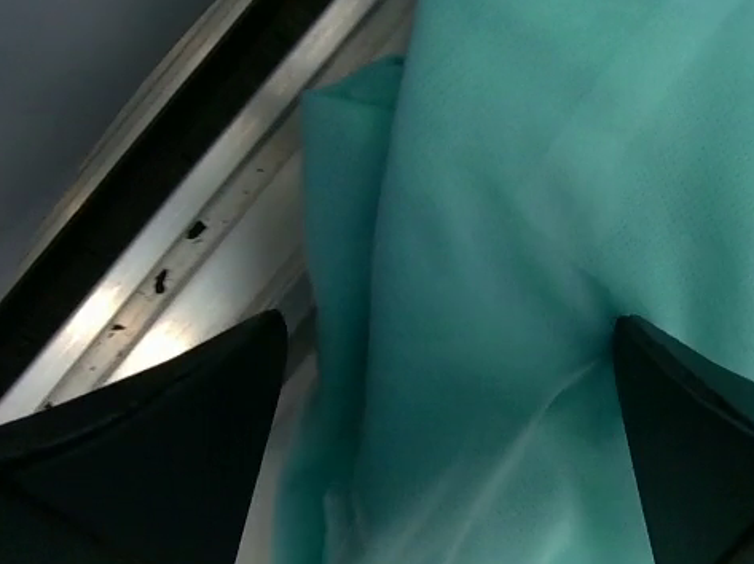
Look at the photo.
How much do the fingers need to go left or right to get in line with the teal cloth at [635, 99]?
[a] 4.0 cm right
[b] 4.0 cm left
[a]
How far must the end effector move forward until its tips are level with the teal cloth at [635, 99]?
3.0 cm
